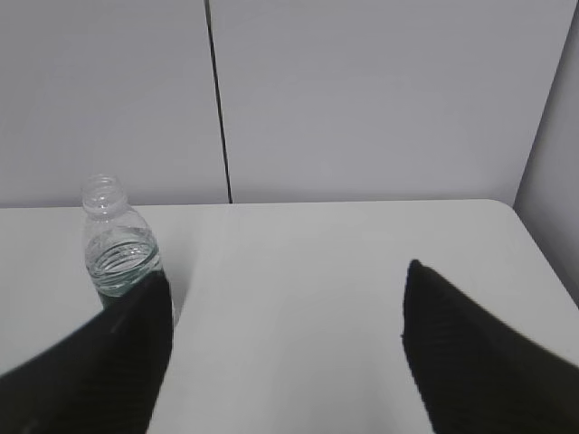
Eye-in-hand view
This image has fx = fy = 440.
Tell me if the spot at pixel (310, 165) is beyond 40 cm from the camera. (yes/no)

yes

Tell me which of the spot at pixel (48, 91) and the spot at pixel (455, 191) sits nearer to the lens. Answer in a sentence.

The spot at pixel (48, 91) is in front.

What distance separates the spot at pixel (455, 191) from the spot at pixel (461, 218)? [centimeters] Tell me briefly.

8.8 cm or so.

